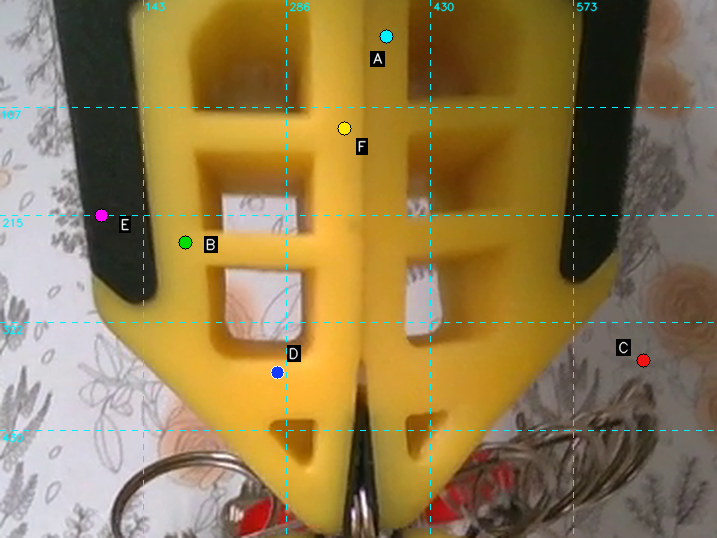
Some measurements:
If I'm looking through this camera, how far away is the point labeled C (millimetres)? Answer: Approx. 298 millimetres
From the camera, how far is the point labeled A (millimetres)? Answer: Approx. 66 millimetres
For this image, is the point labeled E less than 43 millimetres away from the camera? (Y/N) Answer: N
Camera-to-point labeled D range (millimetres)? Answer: Approx. 75 millimetres
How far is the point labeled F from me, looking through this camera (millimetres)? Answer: Approx. 68 millimetres
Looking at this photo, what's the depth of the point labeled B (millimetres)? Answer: Approx. 70 millimetres
